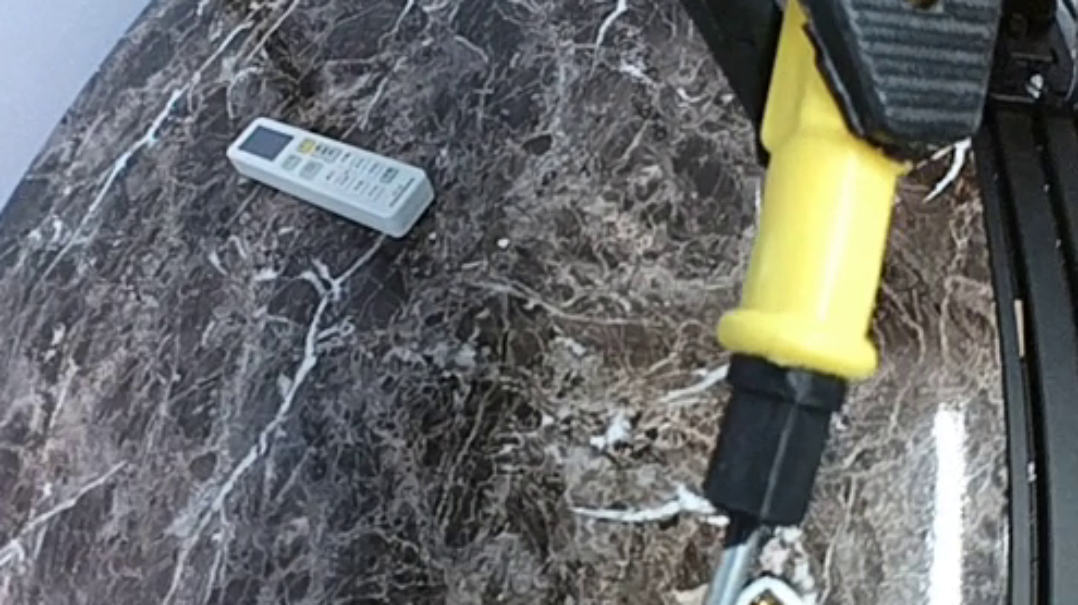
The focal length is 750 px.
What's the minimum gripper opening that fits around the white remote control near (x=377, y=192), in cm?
Approx. 3.7 cm.
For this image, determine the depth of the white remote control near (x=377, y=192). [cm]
Approx. 38.3 cm.
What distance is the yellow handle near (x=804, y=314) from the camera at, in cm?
Approx. 7.6 cm.
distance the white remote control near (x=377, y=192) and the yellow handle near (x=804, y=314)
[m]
Approx. 0.339 m.
